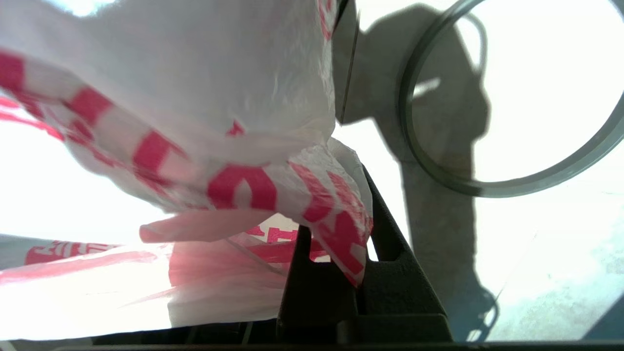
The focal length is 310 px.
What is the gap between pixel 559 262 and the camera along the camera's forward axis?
46.8 cm

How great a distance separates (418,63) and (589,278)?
1.435 feet

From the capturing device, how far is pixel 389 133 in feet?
1.29

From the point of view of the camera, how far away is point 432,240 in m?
0.47

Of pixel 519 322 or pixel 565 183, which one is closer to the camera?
pixel 565 183

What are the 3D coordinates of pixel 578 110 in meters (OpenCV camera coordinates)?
(0.304, -0.075, 0.356)

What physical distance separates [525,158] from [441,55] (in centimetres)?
17.4

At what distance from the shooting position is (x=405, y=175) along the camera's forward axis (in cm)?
42.2

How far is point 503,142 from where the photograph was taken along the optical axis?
0.38 metres

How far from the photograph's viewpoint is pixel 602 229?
43.1 centimetres

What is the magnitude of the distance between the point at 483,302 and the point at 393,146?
336 mm

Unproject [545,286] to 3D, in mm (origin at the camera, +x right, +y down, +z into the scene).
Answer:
(369, 174, 494)

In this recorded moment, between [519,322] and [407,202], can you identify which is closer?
[407,202]

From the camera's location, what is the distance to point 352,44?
34.6 centimetres

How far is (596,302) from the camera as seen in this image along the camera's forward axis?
1.641 ft

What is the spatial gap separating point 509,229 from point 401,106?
0.820ft

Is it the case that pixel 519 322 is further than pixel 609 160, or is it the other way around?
pixel 519 322
